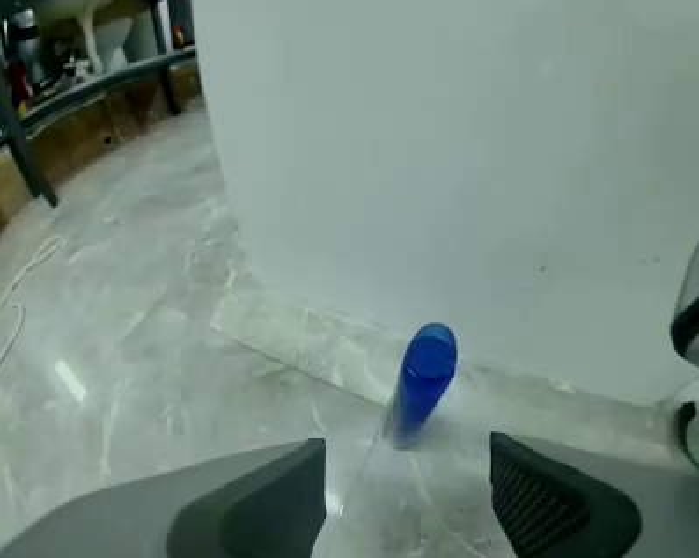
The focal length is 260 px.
* **closer: the tub wall located at [534, 88] or the point at [296, 384]:** tub wall located at [534, 88]
* **closer: the point at [273, 143] or the point at [553, 203]:** point at [553, 203]
* **closer: the point at [481, 303] or the point at [518, 131]:** point at [518, 131]
